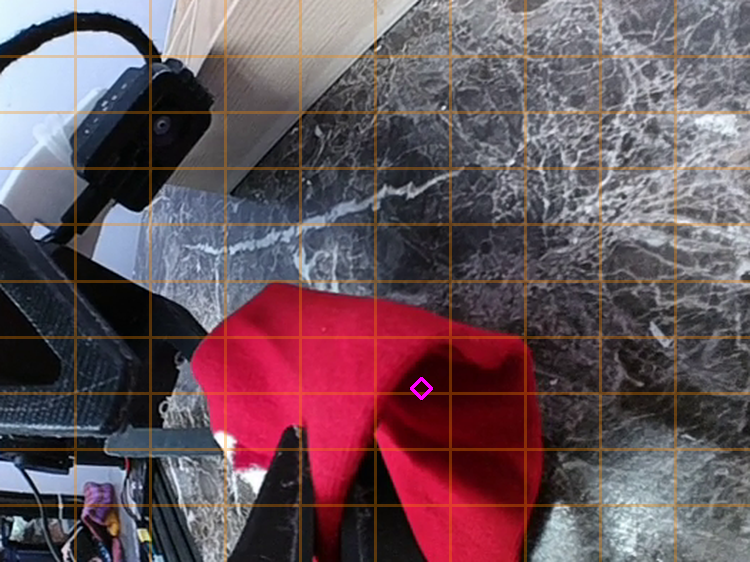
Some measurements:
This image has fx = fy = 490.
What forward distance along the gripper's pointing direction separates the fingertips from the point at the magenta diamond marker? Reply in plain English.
Moving straight along its axis, the tool tip reaches the level of the point at the magenta diamond marker after 1.7cm.
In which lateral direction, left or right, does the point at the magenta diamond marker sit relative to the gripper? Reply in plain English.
The side of the gripper that the point at the magenta diamond marker is on is the right.
